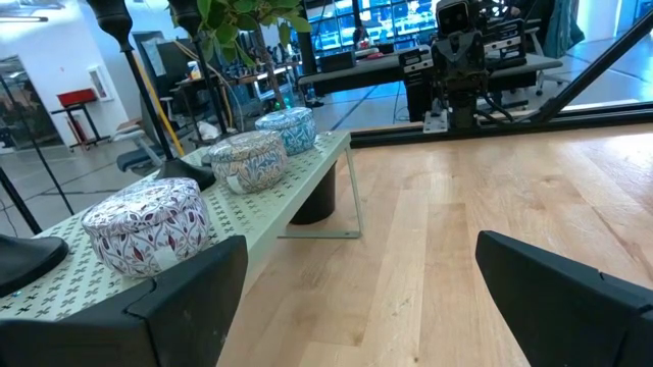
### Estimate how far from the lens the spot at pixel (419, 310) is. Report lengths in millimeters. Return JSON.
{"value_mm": 301}

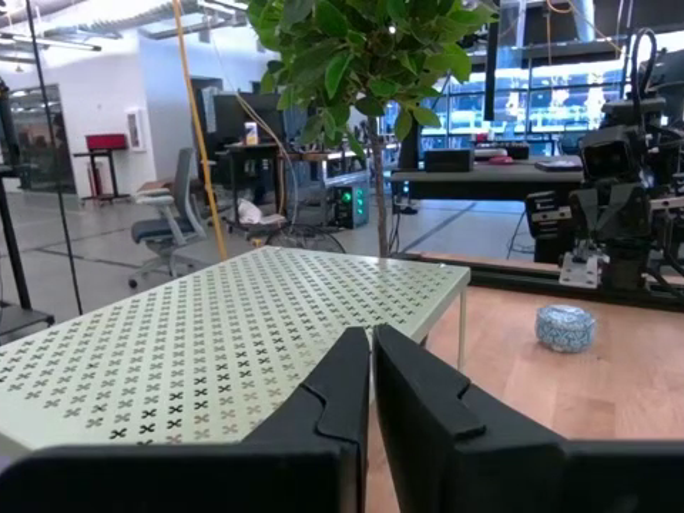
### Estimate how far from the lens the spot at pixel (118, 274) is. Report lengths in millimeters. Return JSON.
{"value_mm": 3815}

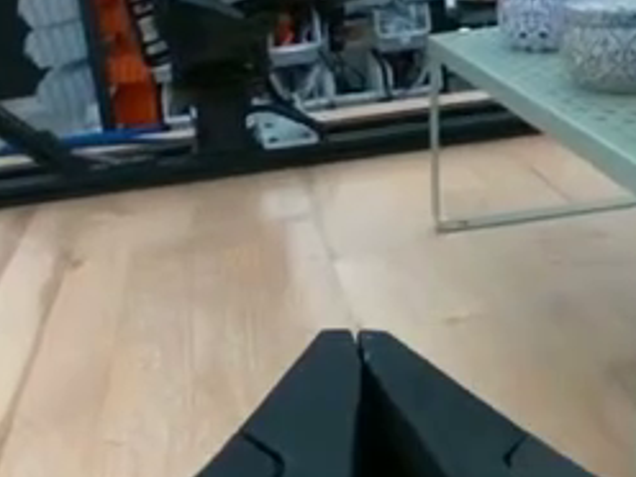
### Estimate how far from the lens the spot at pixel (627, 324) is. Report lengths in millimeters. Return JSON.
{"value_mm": 459}

